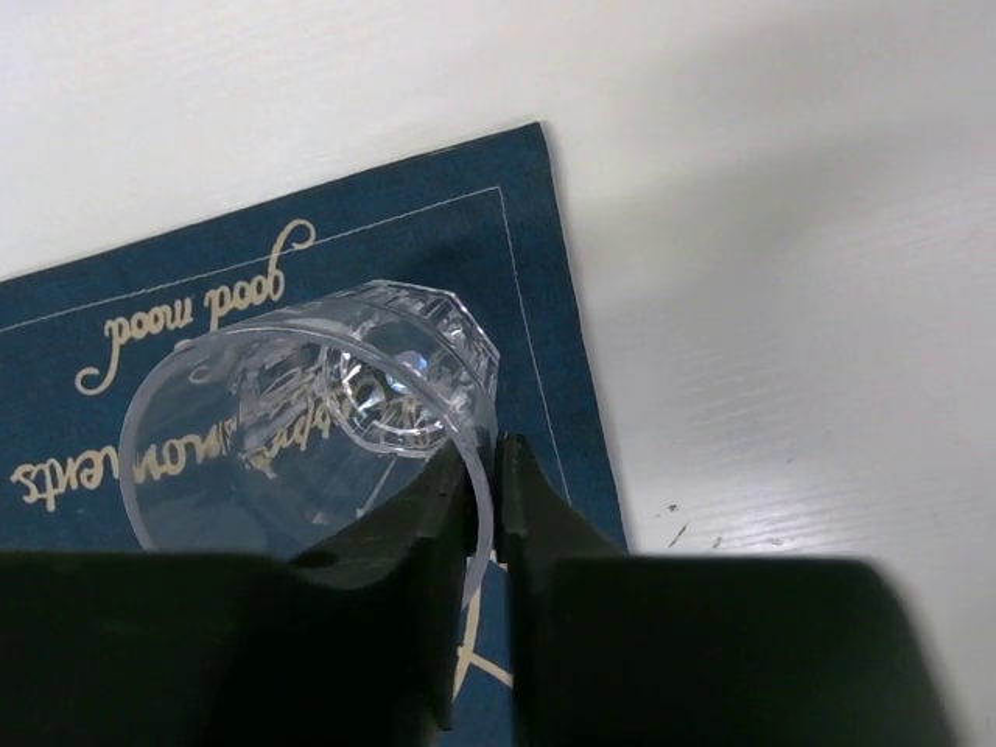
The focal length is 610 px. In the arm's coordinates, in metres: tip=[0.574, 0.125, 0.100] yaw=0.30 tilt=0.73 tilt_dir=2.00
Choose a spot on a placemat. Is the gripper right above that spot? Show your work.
Placemat: pixel (461, 218)
Spot straight below the gripper: (522, 389)
Error right in the picture ≈ -0.022 m
Error up in the picture ≈ 0.061 m
Picture right, in the arm's axes = (cos(yaw), sin(yaw)) = (cos(0.30), sin(0.30)) = (0.955, 0.296)
Picture up, in the arm's axes = (-sin(yaw), cos(yaw)) = (-0.296, 0.955)
Move = error right × picture right + error up × picture up = -0.022 × (0.955, 0.296) + 0.061 × (-0.296, 0.955) = (-0.039, 0.052) m
New position = tip + move = (0.574, 0.125) + (-0.039, 0.052) = (0.535, 0.177) m
Length of the move = √((-0.039)² + 0.052²) = 0.065 m
Lined up (within 0.02 m)? 0.065 ≥ 0.02, so no
